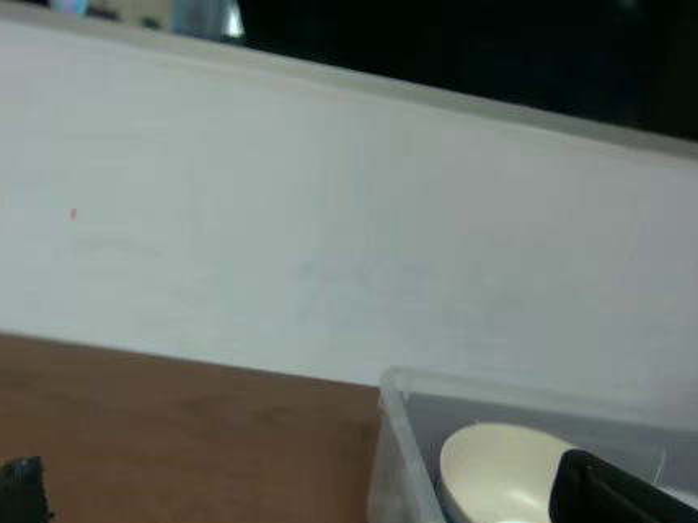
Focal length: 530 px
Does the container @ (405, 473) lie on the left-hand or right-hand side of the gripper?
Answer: right
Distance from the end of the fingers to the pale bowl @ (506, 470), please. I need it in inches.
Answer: about 17.3 inches
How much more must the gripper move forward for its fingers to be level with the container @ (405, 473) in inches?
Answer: about 7.5 inches
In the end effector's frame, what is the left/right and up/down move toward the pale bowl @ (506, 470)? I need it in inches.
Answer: 7.6 inches right and 10.8 inches down
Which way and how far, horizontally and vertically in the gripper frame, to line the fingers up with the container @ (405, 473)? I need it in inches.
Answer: 3.0 inches right and 7.4 inches down
